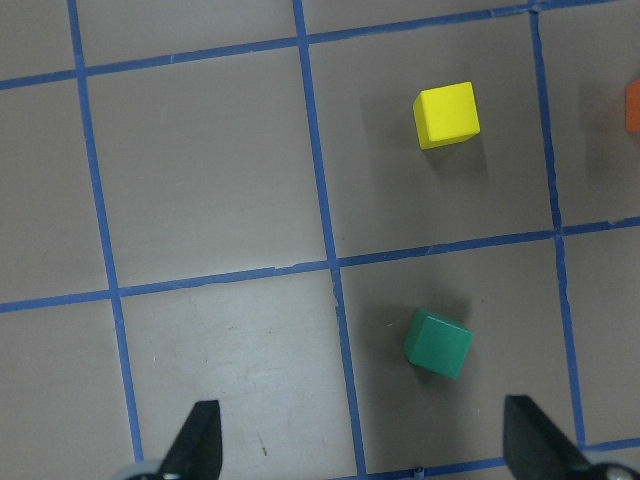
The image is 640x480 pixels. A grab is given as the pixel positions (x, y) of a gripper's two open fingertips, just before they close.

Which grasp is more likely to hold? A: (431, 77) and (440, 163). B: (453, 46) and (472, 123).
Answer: A

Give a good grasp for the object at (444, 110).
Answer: [[435, 79], [448, 158]]

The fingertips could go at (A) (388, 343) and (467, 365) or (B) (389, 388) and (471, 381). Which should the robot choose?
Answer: A

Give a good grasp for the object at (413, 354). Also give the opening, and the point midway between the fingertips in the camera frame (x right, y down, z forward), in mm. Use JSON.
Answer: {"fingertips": [[396, 329], [469, 354]], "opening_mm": 78, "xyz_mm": [113, 103, 476]}

